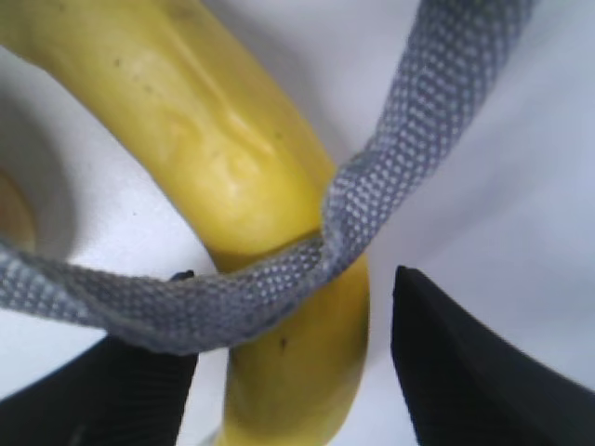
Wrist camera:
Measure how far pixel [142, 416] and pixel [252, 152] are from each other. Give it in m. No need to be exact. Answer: 0.05 meters
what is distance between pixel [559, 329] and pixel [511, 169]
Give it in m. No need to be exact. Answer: 0.05 meters
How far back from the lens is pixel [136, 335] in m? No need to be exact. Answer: 0.09 meters
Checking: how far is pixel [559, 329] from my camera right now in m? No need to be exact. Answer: 0.14 meters
